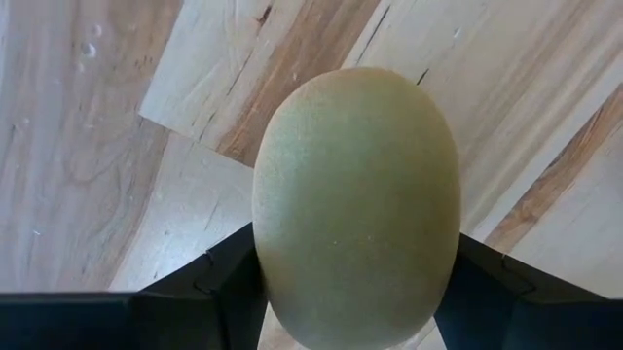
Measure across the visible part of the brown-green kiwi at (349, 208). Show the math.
Actual size ~ 4.7 cm
Opposite edges: (252, 208), (460, 208)
Size in the image = 460 - 252 = 208 px
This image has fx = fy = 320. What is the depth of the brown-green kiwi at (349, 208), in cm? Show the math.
Distance from the camera = focal length * actual size / size in the image = 320 * 4.7 / 208 = 7.2 cm
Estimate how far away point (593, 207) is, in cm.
13.0
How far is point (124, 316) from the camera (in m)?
0.034
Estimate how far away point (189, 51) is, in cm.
8.1
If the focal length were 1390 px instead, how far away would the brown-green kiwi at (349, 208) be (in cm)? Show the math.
Distance from the camera = focal length * actual size / size in the image = 1390 * 4.7 / 208 = 31.4 cm
